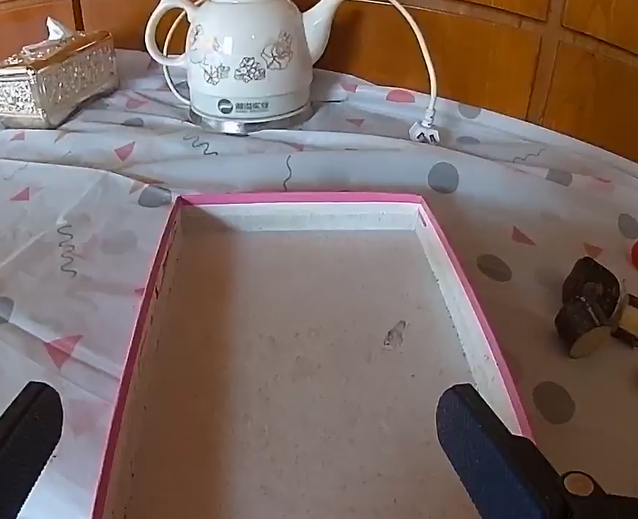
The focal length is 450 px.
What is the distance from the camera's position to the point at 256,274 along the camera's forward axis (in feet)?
0.979

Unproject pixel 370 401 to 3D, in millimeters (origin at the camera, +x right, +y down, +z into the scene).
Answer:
(28, 74, 228)

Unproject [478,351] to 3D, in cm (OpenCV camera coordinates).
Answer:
(9.2, 5.2, 24.2)

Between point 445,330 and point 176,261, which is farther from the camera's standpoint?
point 176,261

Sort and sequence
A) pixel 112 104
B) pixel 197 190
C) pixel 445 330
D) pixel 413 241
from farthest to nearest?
pixel 112 104
pixel 197 190
pixel 413 241
pixel 445 330

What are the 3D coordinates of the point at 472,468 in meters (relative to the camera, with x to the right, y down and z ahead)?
(0.037, 0.048, 0.092)

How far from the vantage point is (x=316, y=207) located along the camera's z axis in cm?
33.5

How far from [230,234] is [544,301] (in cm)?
24.2

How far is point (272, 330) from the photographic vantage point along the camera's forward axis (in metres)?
0.261

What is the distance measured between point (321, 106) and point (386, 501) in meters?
0.480

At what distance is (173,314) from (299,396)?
95 millimetres

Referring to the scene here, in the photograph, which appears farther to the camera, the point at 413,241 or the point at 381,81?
the point at 381,81

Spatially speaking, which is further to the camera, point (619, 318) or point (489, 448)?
point (619, 318)

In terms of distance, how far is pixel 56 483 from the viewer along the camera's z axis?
6.85 inches

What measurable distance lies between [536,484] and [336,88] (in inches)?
21.92

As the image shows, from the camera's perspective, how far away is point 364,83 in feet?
1.842

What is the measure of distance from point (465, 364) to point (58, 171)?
0.408 m

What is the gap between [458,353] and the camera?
0.847 feet

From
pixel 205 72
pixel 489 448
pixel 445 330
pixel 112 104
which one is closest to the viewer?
pixel 489 448

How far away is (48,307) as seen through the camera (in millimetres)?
259

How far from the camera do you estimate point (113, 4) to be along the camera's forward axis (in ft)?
2.026

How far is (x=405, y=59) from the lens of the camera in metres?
0.539

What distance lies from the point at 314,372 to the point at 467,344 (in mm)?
93
